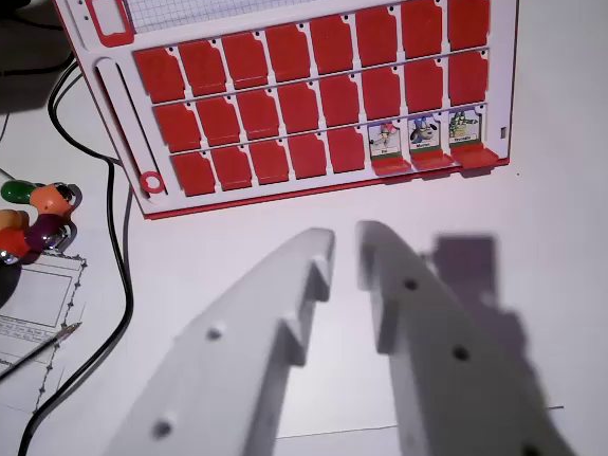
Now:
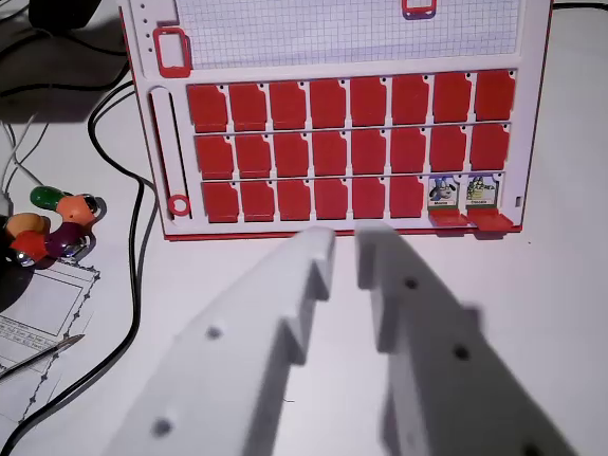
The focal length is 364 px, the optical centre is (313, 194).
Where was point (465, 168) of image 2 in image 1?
[445, 105]
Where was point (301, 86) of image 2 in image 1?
[257, 36]
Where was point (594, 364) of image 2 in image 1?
[590, 288]
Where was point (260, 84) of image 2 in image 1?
[212, 40]
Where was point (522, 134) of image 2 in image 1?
[502, 59]
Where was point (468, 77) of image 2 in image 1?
[438, 2]
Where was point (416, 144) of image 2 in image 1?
[389, 85]
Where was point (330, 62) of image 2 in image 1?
[284, 5]
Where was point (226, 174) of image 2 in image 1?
[194, 143]
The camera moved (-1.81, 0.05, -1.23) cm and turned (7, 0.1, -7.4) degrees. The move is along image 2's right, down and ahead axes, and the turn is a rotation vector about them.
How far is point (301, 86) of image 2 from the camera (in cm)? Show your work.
Same point in image 1: (257, 36)
Lens distortion: small
Without the rotation = (257, 36) rotated by (-7, -0.1, 7.4) degrees = (276, 81)
Parallax in x = 276 - 301 = -25 px
Pixels from centre = 276 - 313 = -37 px
Depth = (focal length * move right - pixels from centre * move ahead) / parallax = (364 * (-1.81) - (-37) * (-1.23)) / (-25) = (-658.84 - 45.51) / (-25) = -704.35 / (-25) = 28.2 cm
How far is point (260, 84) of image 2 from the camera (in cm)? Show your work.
Same point in image 1: (212, 40)
Lens distortion: small
Without the rotation = (212, 40) rotated by (-7, -0.1, 7.4) degrees = (233, 79)
Parallax in x = 233 - 260 = -27 px
Pixels from centre = 233 - 313 = -80 px
Depth = (focal length * move right - pixels from centre * move ahead) / parallax = (364 * (-1.81) - (-80) * (-1.23)) / (-27) = (-658.84 - 98.4) / (-27) = -757.24 / (-27) = 28.0 cm
